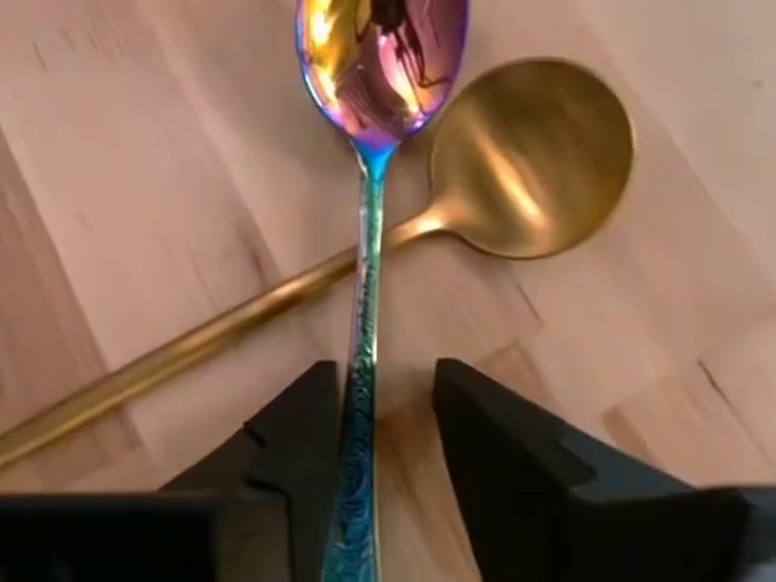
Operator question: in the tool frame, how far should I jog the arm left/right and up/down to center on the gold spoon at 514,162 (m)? right by 0.022, then up by 0.044
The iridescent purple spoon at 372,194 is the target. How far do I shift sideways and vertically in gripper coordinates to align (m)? left by 0.005, then up by 0.037
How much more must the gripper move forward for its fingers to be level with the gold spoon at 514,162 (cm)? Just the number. 0.7
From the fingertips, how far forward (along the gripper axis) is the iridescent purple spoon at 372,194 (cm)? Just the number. 1.2
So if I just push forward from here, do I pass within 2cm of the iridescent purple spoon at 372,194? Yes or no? no
